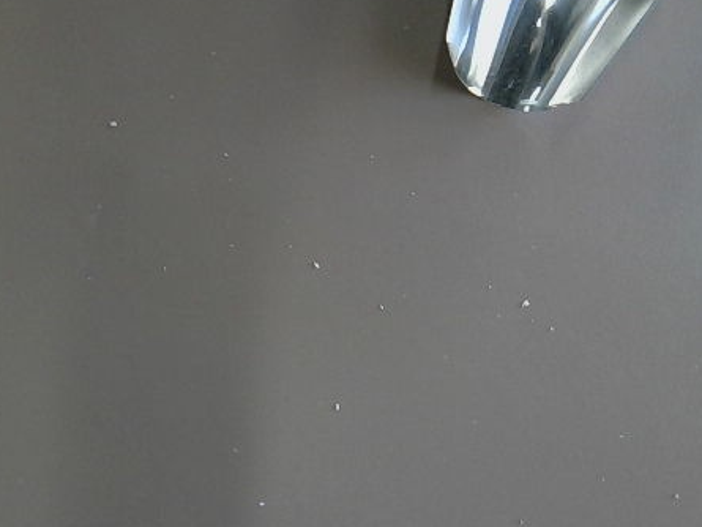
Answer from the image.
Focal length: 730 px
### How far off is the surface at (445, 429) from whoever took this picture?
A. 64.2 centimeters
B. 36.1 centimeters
B

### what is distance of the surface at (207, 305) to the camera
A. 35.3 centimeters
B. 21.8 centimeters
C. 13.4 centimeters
A

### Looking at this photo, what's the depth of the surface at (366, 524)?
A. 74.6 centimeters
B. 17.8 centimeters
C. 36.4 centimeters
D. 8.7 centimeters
C

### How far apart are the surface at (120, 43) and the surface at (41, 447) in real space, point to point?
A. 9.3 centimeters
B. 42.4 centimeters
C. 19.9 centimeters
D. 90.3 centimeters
C

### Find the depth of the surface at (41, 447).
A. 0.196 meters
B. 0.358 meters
B

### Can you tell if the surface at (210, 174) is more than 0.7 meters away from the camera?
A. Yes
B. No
B

